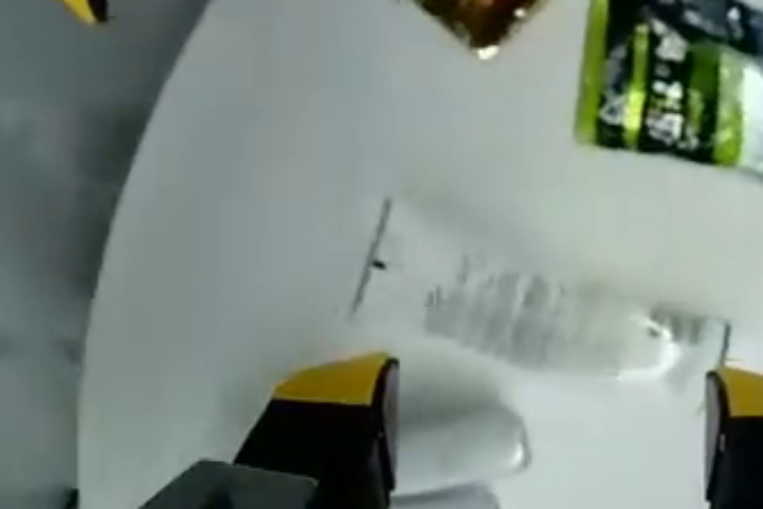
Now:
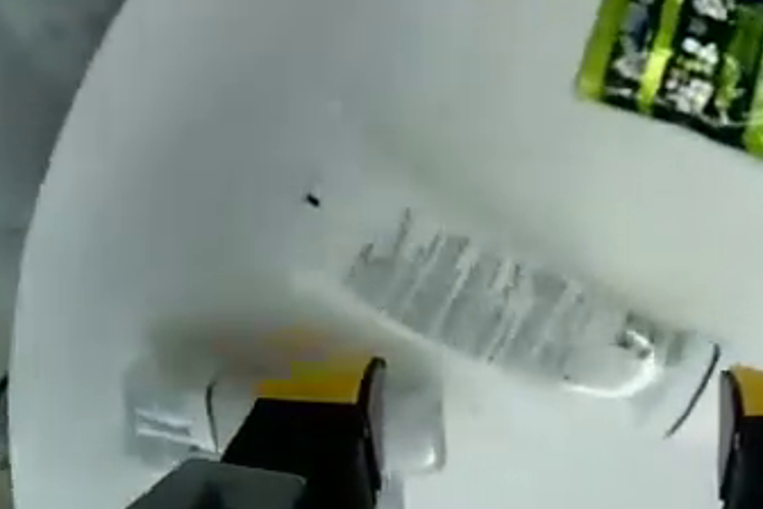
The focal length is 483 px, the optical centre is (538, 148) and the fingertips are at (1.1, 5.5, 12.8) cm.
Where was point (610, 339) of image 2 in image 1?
[642, 335]
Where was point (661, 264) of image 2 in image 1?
[668, 269]
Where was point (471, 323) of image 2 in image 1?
[533, 341]
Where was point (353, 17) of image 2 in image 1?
[377, 103]
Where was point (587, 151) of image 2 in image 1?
[591, 186]
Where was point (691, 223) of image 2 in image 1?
[685, 231]
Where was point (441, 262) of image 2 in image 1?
[500, 295]
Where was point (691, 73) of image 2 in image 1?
[663, 110]
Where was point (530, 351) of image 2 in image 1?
[583, 356]
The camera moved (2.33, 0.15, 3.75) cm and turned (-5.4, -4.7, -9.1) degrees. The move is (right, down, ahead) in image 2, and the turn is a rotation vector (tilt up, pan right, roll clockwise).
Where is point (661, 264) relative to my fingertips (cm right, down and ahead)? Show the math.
Same point in image 1: (668, 269)
Lens distortion: small
Corrected for the turn = (668, 269) rotated by (5.4, 4.7, 9.1) degrees = (691, 246)
Disparity in x = 691 - 661 = 30 px
Pixels from centre = 691 - 538 = 153 px
Depth = (focal length * move right - pixels from centre * move ahead) / disparity = (483 * 2.33 - 153 * 3.75) / 30 = (1125.39 - 573.75) / 30 = 551.64 / 30 = 18.4 cm
Right of the camera: about 4.9 cm
Down from the camera: about 4.7 cm
Offset = (right, down, depth) - fingertips = (4.9, 4.7, 18.4) - (1.1, 5.5, 12.8) = (3.8, -0.8, 5.6) cm
Between the fingers? no
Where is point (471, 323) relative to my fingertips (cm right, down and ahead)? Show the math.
Same point in image 1: (533, 341)
Lens distortion: small
Corrected for the turn = (533, 341) rotated by (5.4, 4.7, 9.1) degrees = (546, 290)
Disparity in x = 546 - 471 = 75 px
Pixels from centre = 546 - 538 = 8 px
Depth = (focal length * move right - pixels from centre * move ahead) / disparity = (483 * 2.33 - 8 * 3.75) / 75 = (1125.39 - 30) / 75 = 1095.39 / 75 = 14.6 cm
Right of the camera: about -2.2 cm
Down from the camera: about 5.6 cm
Offset = (right, down, depth) - fingertips = (-2.2, 5.6, 14.6) - (1.1, 5.5, 12.8) = (-3.3, 0.1, 1.8) cm
Between the fingers? no
